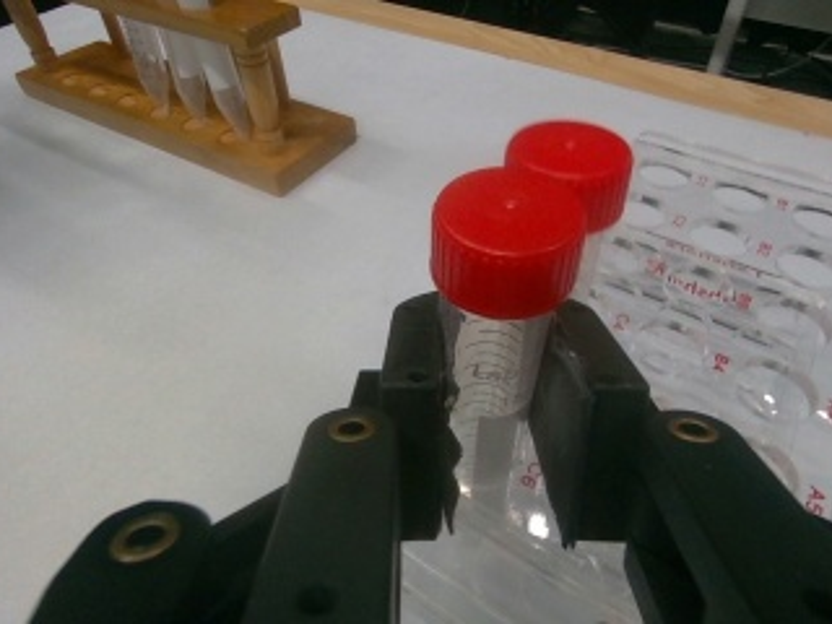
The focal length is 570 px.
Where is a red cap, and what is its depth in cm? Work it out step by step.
Position in the image: (508, 214)
Edge pixels: (432, 244), (581, 244)
Size in the image = 581 - 432 = 149 px
Physical size ≈ 1.6 cm
Distance = focal length × physical size / size in the image = 570 × 1.6 / 149 = 6.1 cm
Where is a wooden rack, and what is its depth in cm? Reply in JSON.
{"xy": [84, 81], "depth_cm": 36.9}
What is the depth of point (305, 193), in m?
0.30
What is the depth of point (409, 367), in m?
0.08
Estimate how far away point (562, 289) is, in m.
0.06
